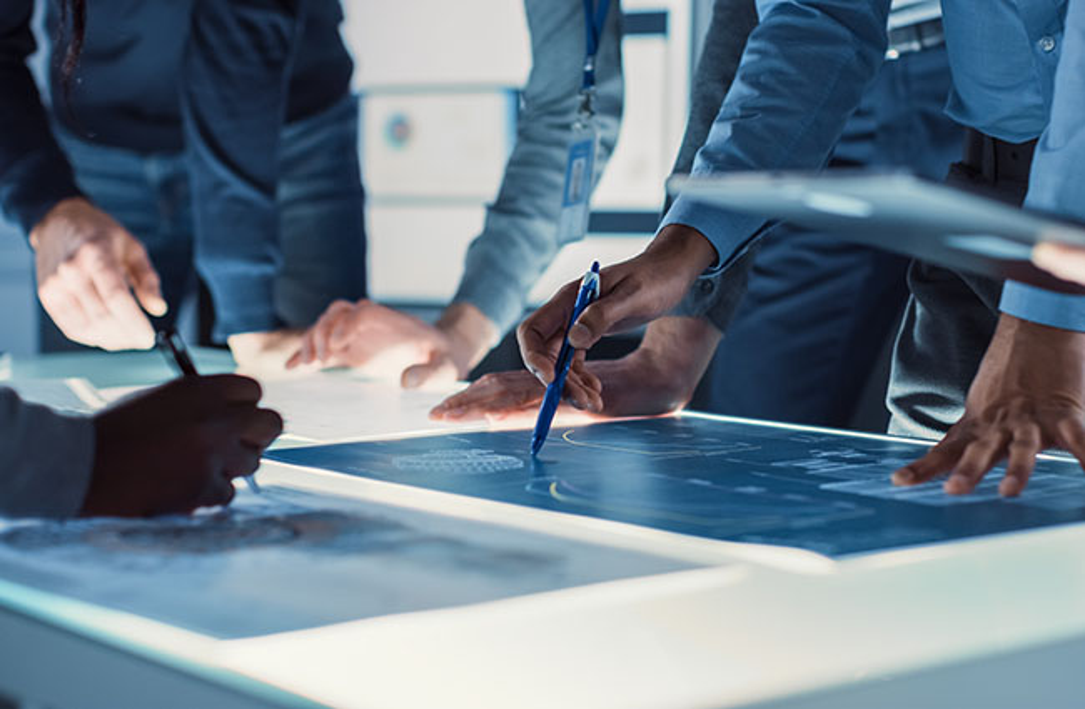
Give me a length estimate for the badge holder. around 13 centimeters
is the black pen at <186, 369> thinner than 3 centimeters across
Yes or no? yes
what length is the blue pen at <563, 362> My estimate is 14 centimeters.
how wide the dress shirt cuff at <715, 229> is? About 7 centimeters across.
